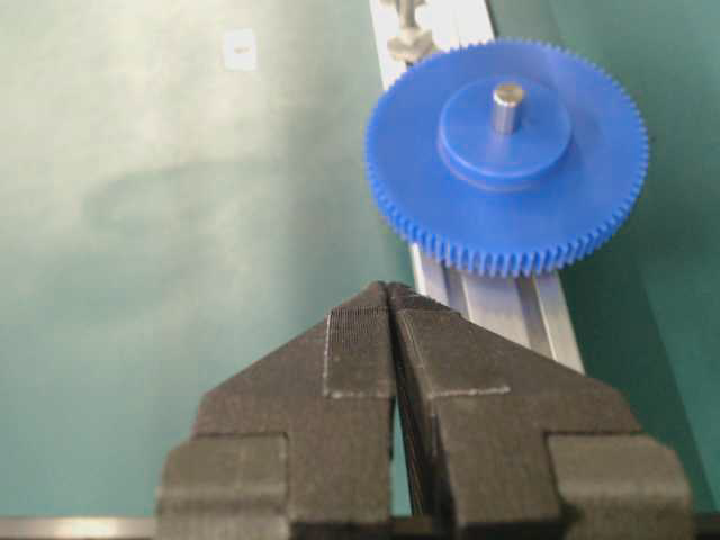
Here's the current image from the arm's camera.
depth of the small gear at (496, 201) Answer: 11.7 inches
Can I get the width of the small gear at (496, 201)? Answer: 4.6 inches
